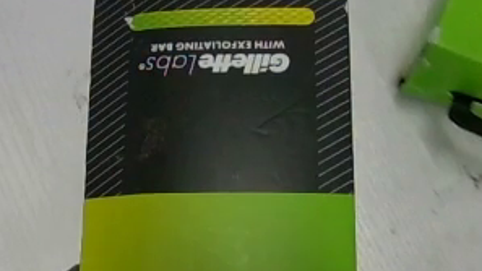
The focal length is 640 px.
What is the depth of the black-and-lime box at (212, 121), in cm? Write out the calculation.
Real span ≈ 5.2 cm
Opposite edges: (88, 121), (351, 121)
Apparent span = 351 - 88 = 263 px
Distance from the camera = focal length · real span / apparent span = 640 · 5.2 / 263 = 12.7 cm
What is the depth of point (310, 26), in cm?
12.7
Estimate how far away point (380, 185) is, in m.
0.293
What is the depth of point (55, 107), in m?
0.306
